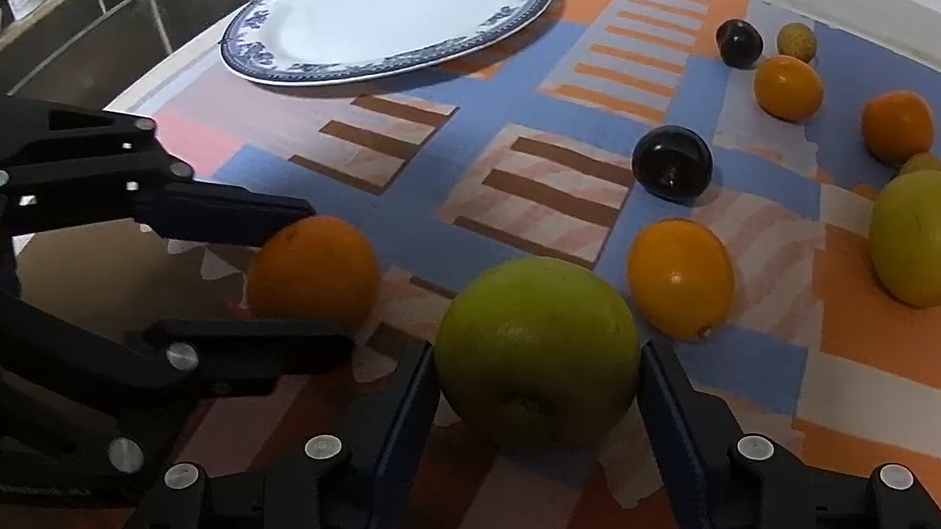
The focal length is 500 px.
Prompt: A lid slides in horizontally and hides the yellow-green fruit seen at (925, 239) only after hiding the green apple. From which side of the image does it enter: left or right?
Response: left

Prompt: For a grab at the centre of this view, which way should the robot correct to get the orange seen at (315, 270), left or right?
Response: left

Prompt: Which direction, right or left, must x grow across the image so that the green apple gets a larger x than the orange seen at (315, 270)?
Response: right

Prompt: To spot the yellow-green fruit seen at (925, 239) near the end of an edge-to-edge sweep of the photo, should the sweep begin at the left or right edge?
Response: left

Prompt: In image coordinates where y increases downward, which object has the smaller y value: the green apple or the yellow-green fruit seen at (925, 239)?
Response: the yellow-green fruit

